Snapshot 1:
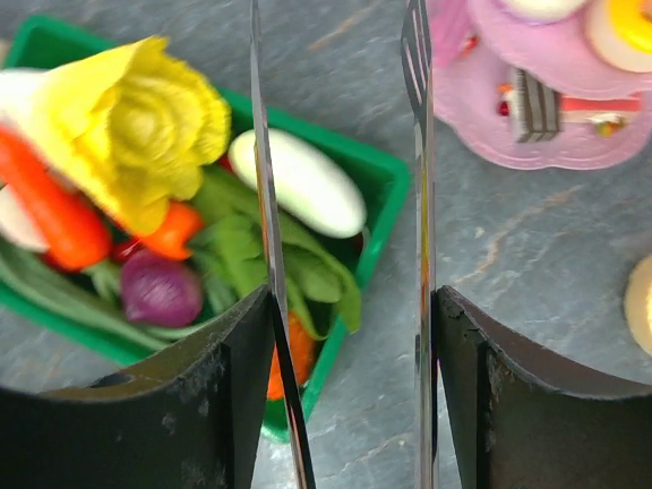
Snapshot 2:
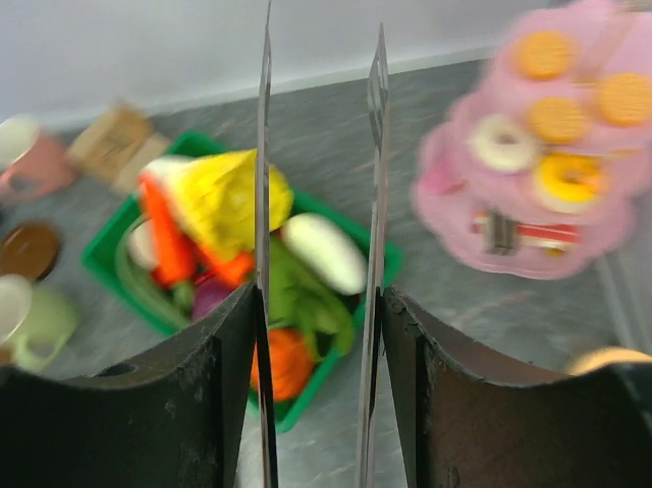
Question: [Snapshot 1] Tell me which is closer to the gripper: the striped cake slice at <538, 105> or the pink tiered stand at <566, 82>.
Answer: the pink tiered stand

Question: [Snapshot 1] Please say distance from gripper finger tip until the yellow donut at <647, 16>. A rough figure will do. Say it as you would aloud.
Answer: twenty-eight centimetres

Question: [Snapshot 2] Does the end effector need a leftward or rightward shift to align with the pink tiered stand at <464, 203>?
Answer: right

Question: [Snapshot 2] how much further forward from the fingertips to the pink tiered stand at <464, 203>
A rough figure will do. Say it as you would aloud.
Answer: twenty-nine centimetres

